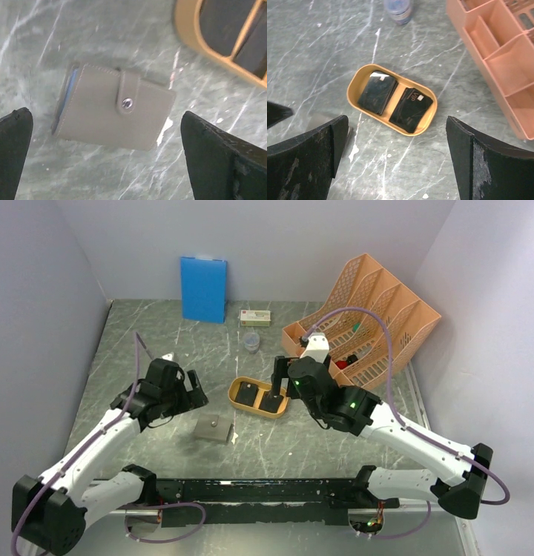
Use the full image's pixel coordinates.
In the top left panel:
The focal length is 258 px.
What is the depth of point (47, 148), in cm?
25.1
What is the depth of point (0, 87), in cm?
21.9
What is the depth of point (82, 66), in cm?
22.0
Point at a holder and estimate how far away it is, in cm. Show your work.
Pixel: (112, 108)
Endpoints: (108, 146), (120, 70)
Apparent size = sqrt((120 - 108)^2 + (146 - 70)^2) = 77 px
Real size ≈ 7.7 cm
Depth = focal length * real size / apparent size = 258 * 7.7 / 77 = 25.8 cm
